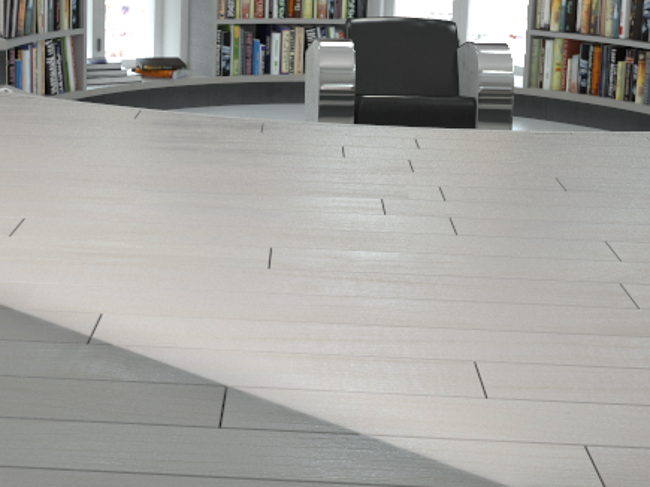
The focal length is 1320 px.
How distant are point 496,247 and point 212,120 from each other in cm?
129

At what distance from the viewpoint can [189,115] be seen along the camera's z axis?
3573mm

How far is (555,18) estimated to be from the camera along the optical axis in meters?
7.47

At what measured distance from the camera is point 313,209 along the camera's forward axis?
2.65m

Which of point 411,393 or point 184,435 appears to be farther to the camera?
point 411,393

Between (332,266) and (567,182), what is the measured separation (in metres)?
0.88

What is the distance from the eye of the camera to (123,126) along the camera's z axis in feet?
11.1

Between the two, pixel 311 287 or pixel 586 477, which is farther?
pixel 311 287

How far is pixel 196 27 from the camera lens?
25.3 ft

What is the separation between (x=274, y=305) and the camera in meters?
2.07

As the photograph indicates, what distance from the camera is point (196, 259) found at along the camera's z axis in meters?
2.28

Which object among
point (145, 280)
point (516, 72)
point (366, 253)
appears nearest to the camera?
point (145, 280)

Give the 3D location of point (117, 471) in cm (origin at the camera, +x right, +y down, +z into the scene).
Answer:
(-23, 25, 149)

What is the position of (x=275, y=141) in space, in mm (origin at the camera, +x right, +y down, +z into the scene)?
(-122, -254, 3287)

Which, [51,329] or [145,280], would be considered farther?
[145,280]

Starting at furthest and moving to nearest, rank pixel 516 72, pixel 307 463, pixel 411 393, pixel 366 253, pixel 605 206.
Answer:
1. pixel 516 72
2. pixel 605 206
3. pixel 366 253
4. pixel 411 393
5. pixel 307 463

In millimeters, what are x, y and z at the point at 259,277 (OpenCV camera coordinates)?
(-109, 55, 2204)

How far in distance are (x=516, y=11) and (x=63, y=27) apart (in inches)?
1038

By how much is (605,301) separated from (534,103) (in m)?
5.59

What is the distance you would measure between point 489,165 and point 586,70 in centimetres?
455

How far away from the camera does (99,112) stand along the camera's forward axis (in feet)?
11.7

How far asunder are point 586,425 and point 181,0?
6.40 meters

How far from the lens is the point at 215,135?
333 cm
